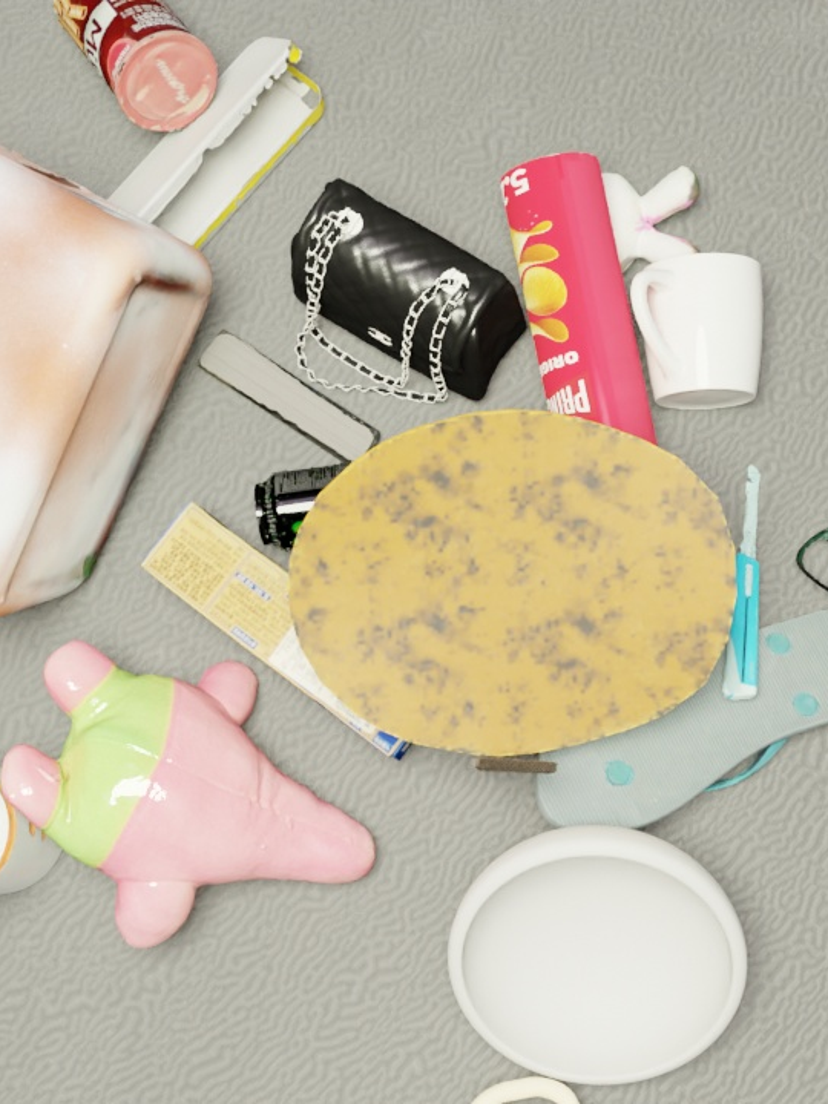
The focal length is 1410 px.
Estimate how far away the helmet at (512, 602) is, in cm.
85.6
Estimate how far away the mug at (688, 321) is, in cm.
92.7
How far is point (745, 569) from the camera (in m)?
0.913
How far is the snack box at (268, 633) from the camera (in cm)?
91.3
